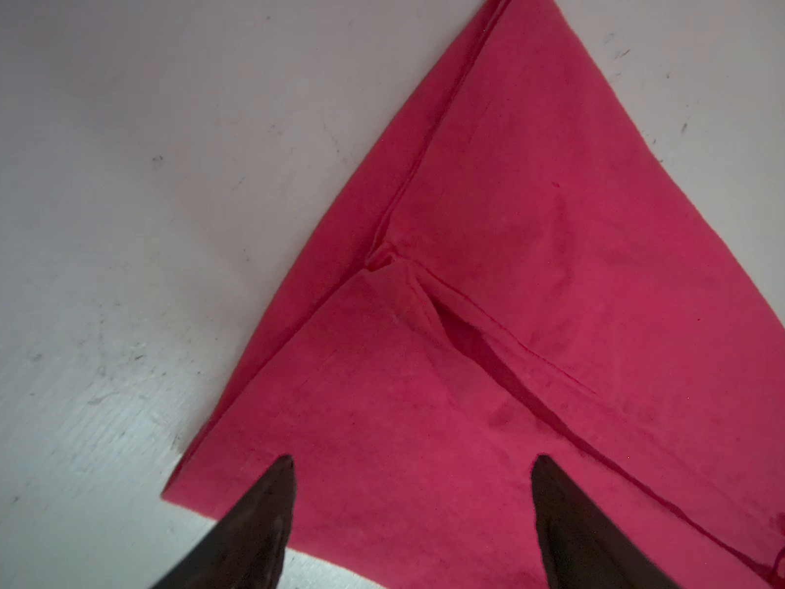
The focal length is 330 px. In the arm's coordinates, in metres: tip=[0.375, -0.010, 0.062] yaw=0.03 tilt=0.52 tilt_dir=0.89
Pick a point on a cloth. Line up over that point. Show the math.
Cloth: at (516, 305)
Spot straight below the gripper: (367, 407)
Error right in the picture: about 0.070 m
Error up in the picture: about 0.039 m
Picture right, in the arm's axes = (cos(yaw), sin(yaw)) = (cos(0.03), sin(0.03)) = (1.000, 0.030)
Picture up, in the arm's axes = (-sin(yaw), cos(yaw)) = (-0.030, 1.000)
Move = error right * picture right + error up * picture up = 0.070 * (1.000, 0.030) + 0.039 * (-0.030, 1.000) = (0.069, 0.041) m
Goal = tip + move = (0.375, -0.010) + (0.069, 0.041) = (0.444, 0.031) m
Distance to move = sqrt(0.069^2 + 0.041^2) = 0.080 m
Lined up already (within 0.02 m)? 0.080 >= 0.02, so no
